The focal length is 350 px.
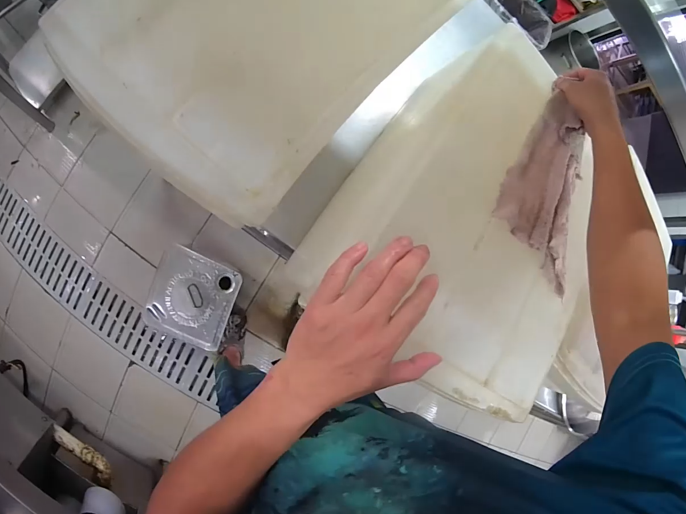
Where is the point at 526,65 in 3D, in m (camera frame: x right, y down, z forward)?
(0.224, -0.255, 0.362)

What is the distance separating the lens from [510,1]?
1.275 meters

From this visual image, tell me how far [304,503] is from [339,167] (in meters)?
0.426

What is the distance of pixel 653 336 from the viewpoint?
0.216 m

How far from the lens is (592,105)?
0.307 meters

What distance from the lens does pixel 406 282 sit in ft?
0.887

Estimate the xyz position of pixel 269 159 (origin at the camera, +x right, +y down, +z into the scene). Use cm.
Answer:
(-5.9, -7.5, 26.6)

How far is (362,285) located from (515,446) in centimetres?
215.6

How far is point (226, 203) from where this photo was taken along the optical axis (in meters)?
0.260

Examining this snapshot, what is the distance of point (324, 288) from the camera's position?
0.882ft

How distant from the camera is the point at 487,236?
1.101ft

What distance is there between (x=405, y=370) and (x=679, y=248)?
431.7cm

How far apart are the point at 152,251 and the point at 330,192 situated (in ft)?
2.928

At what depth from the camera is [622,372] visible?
0.207 meters

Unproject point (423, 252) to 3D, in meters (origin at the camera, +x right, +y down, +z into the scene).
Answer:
(0.067, -0.004, 0.288)

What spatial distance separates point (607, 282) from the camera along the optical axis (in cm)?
26.2
